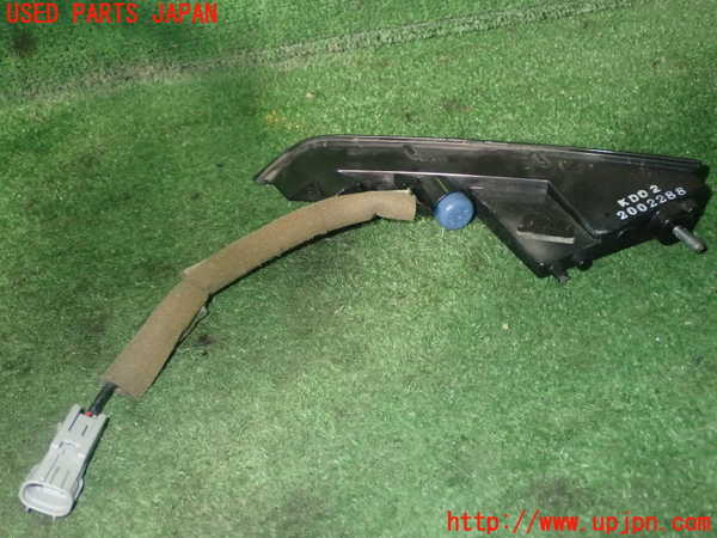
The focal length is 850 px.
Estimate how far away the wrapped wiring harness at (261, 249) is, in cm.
52.4
